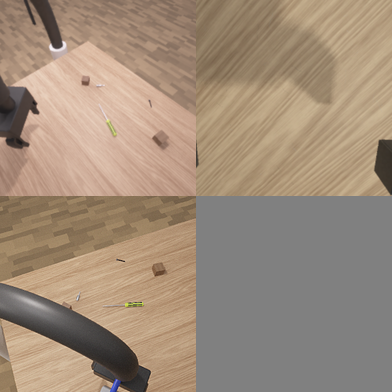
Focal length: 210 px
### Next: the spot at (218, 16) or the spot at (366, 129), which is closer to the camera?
Looks like the spot at (218, 16).

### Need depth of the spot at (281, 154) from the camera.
About 188 millimeters from the camera.

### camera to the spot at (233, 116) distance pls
Somewhere near 176 millimeters.

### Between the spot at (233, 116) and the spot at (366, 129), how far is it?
approx 117 millimeters

